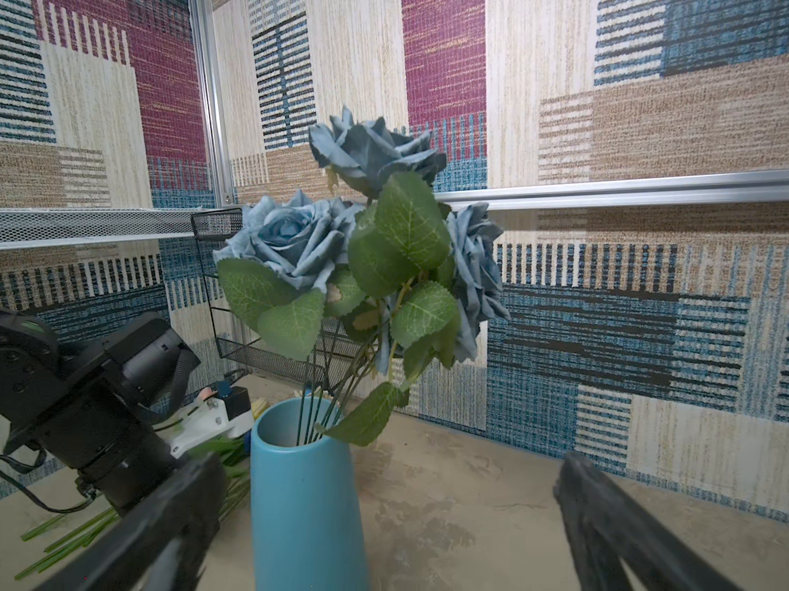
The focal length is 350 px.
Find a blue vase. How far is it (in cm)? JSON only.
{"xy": [308, 538], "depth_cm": 24.7}
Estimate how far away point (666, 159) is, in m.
0.437
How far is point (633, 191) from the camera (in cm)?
41.9
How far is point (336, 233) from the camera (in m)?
0.203
